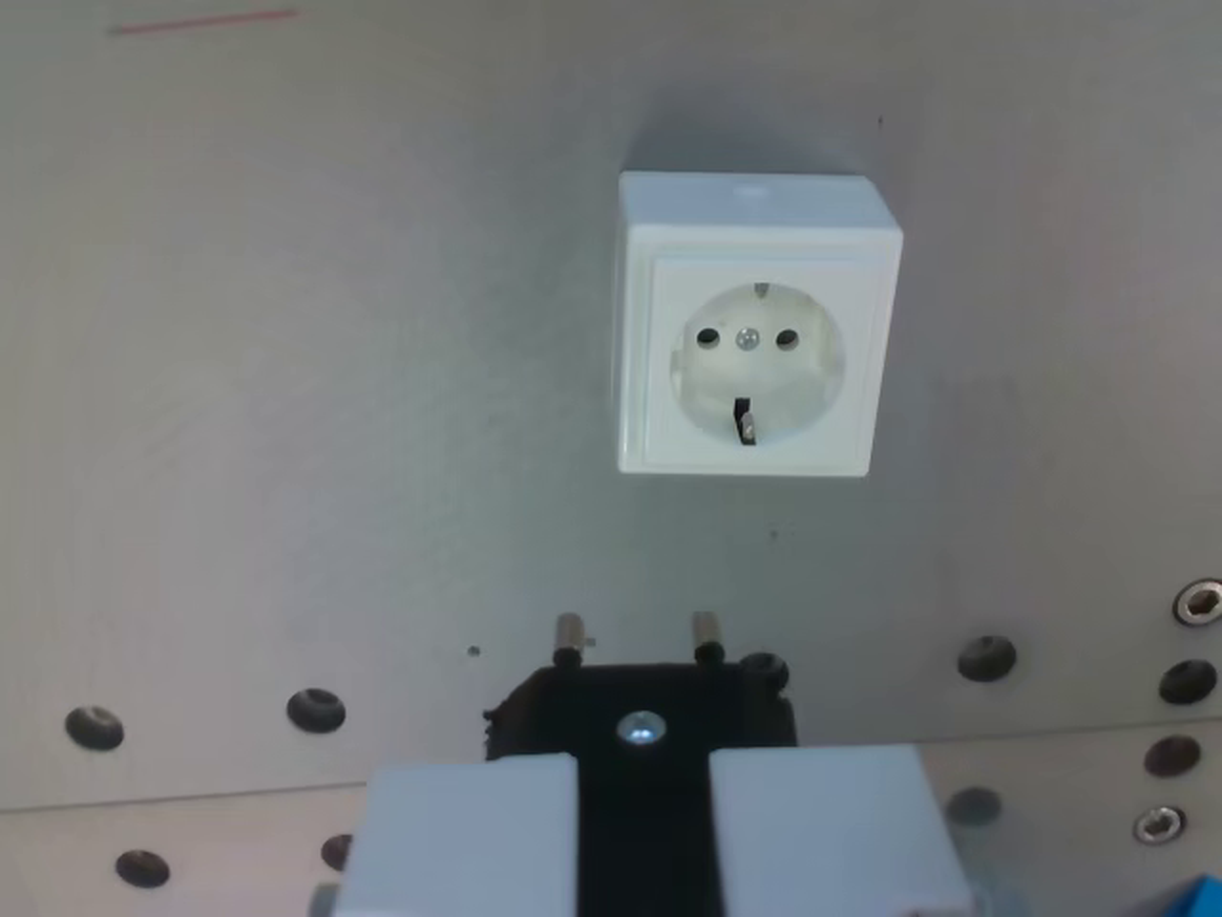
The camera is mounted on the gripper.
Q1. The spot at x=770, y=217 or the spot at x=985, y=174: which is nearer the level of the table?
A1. It's the spot at x=985, y=174.

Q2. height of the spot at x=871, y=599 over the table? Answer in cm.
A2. It's 0.0cm up.

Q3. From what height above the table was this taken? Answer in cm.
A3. The camera is at 28.9cm.

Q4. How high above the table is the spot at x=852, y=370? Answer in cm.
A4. It's 5.4cm up.

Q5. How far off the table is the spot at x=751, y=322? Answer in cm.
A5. Its height is 4.2cm.

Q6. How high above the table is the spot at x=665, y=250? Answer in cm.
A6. Its height is 5.3cm.

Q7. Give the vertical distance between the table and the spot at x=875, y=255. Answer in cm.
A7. It's 5.7cm up.

